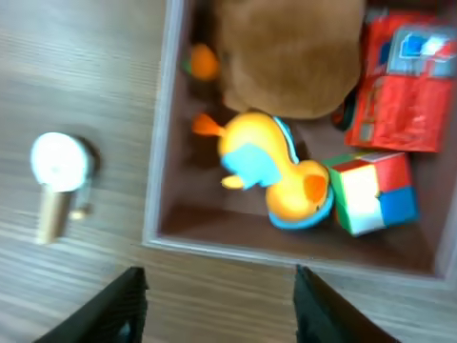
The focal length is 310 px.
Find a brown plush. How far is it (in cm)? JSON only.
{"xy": [292, 52], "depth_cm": 17.9}
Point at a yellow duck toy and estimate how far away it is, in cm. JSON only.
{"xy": [274, 171], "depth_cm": 22.5}
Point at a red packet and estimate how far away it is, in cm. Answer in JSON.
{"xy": [403, 86], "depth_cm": 19.3}
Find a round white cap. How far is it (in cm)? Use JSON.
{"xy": [60, 181], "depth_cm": 26.5}
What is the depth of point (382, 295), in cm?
28.9
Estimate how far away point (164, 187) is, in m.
0.205
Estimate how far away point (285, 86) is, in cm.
19.1
